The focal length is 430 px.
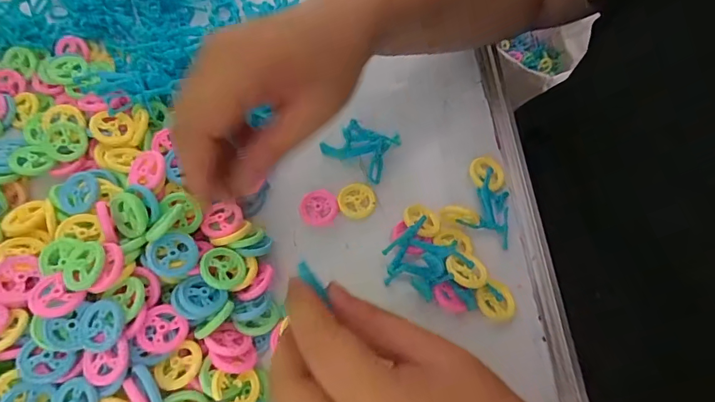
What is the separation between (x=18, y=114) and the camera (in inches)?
13.83

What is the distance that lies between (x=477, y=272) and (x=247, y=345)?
0.530 feet

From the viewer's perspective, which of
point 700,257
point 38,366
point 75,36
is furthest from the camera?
point 700,257

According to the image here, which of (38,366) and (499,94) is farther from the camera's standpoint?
(499,94)

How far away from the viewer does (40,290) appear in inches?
10.21

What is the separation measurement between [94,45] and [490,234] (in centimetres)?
38.3

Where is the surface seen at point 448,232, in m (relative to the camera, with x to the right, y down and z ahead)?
(0.070, 0.024, 0.327)

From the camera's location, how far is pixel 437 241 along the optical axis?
1.048 feet

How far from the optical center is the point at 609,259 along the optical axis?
0.487 meters

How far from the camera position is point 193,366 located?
261 mm

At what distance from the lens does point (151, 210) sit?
0.935ft

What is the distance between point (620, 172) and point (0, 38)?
629 mm

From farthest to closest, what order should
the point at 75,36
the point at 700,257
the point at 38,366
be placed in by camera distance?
the point at 700,257
the point at 75,36
the point at 38,366

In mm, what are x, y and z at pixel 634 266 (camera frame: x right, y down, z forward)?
(310, 73, 477)

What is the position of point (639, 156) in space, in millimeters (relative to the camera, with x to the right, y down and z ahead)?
(311, -49, 471)

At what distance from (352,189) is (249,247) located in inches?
3.63

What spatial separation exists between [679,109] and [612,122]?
0.204ft

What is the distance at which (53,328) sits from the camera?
0.253 metres

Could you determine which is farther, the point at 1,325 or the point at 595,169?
the point at 595,169

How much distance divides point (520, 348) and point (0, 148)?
1.346 ft

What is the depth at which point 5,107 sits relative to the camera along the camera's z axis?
351 millimetres

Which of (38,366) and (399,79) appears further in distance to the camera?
(399,79)

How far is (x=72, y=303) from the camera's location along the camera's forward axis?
25.4 cm
